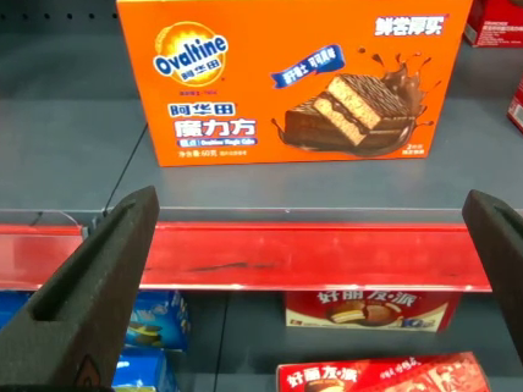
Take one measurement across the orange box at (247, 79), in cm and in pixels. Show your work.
Real size ≈ 17.6 cm
Edge pixels: (136, 79), (449, 79)
Size in the image = 449 - 136 = 313 px
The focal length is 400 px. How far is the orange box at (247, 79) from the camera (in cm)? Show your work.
Distance = focal length × real size / size in the image = 400 × 17.6 / 313 = 22.5 cm
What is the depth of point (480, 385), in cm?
46.4
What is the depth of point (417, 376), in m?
0.47
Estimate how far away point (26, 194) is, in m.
0.25
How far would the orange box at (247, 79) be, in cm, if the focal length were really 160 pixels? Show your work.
Distance = focal length × real size / size in the image = 160 × 17.6 / 313 = 9.0 cm
